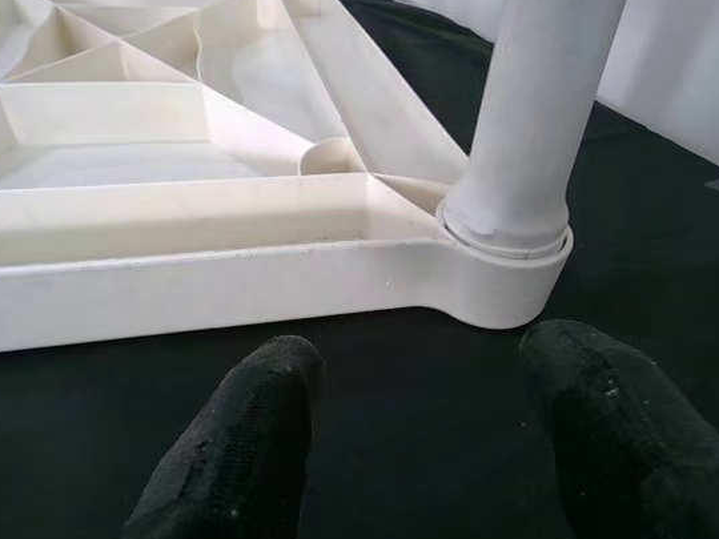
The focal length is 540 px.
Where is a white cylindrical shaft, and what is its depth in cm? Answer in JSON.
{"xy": [505, 209], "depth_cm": 18.7}
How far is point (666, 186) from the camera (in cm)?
33.4
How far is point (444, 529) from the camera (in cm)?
15.4
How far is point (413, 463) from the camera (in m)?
0.170
